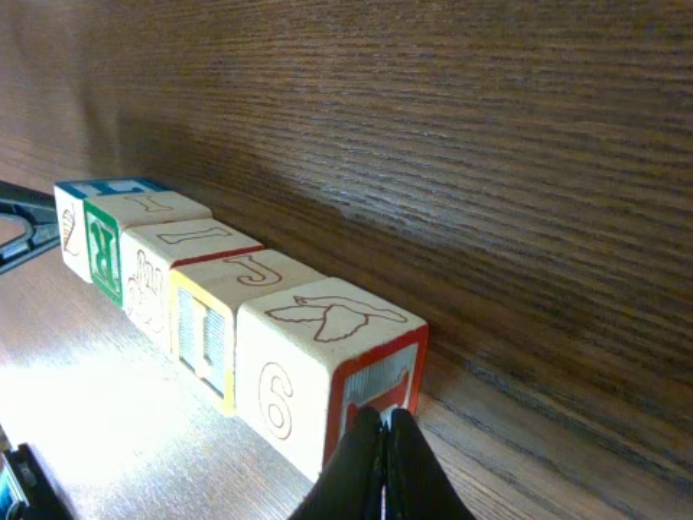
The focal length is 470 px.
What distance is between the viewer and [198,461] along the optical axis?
0.687ft

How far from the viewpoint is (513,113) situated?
0.08 meters

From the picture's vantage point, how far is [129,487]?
291 mm

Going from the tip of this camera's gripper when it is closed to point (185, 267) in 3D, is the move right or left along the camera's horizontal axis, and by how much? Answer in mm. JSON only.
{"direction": "left", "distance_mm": 47}

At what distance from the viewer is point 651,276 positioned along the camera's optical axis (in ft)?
0.23

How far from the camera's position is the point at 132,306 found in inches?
5.70

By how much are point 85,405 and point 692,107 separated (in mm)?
366

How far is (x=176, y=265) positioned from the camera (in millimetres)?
122

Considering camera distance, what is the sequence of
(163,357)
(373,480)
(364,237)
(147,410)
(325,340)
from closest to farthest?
(373,480), (325,340), (364,237), (163,357), (147,410)

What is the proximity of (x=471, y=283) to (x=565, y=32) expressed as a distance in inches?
1.89

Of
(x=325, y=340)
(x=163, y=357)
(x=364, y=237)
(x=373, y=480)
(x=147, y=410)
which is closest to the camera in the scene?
(x=373, y=480)

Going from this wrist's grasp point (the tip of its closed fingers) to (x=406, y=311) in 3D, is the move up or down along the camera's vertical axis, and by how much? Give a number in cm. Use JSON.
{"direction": "up", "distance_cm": 2.3}

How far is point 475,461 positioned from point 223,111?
0.398ft

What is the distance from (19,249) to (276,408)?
6.05 inches

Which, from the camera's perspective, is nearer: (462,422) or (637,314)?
(637,314)

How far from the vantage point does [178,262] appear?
0.12 meters

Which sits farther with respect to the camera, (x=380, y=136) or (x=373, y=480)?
(x=380, y=136)

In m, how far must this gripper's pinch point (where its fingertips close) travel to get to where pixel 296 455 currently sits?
0.02

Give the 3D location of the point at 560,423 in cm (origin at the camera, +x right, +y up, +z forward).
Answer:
(4.1, -3.1, 8.5)

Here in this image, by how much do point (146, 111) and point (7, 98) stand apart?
0.21 metres

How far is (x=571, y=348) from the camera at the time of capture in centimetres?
8.1

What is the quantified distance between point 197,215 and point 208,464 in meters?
0.11

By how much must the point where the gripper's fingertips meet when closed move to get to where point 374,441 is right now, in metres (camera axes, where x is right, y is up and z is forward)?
(-0.002, 0.005, -0.018)

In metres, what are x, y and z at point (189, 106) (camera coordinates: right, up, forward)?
(-0.052, 0.052, 0.161)

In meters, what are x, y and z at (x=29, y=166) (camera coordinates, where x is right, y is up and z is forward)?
(-0.207, 0.061, 0.321)

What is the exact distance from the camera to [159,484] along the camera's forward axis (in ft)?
0.83

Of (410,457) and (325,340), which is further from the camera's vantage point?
(325,340)
